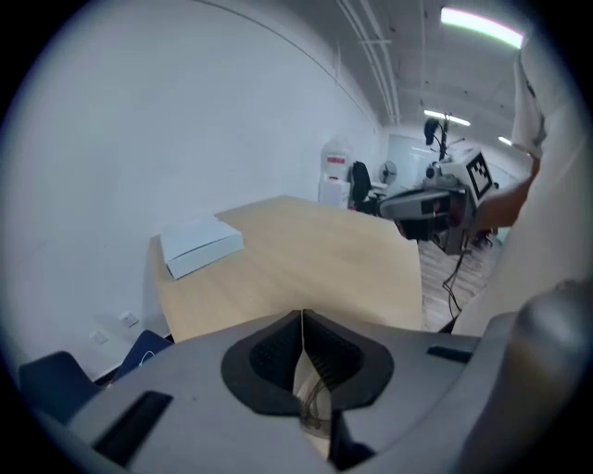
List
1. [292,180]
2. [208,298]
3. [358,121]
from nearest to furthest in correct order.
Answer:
[208,298], [292,180], [358,121]

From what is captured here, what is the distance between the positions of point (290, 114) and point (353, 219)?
39.26 inches

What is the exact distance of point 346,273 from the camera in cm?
37.0

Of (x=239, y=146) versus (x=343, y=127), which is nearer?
(x=239, y=146)

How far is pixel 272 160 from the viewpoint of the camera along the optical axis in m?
0.970

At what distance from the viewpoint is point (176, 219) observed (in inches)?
23.38

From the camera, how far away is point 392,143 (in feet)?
11.266

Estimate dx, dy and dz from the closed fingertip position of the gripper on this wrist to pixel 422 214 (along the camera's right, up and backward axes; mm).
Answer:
(161, 87, -42)

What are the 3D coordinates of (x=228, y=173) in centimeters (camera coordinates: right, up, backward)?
(-42.2, 39.8, -74.8)

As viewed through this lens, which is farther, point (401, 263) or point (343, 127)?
point (343, 127)

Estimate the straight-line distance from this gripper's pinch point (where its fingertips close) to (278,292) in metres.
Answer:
0.222

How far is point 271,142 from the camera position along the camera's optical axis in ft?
2.944

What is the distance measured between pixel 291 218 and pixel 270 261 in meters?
0.343

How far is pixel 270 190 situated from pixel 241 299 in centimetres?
93.4

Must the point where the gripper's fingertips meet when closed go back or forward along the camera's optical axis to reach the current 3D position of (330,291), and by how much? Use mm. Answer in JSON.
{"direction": "forward", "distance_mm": 208}

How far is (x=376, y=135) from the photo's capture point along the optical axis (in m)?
2.988

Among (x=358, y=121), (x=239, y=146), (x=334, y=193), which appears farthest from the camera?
(x=358, y=121)

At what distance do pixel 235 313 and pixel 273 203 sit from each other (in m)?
0.808

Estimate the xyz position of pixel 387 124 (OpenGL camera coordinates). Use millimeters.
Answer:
(2828, 3633, -3207)

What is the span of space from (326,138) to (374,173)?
3.136 m

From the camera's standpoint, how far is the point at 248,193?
917 mm

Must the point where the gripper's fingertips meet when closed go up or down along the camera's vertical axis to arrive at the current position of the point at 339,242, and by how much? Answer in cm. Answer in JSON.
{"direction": "up", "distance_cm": 4.2}

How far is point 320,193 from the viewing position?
5.358ft

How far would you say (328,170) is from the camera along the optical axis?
150.6 centimetres

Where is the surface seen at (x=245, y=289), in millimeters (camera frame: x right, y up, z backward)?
(-128, -122, -315)

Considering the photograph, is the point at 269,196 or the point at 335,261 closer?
the point at 335,261

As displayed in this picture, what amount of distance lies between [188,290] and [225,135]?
0.815 m
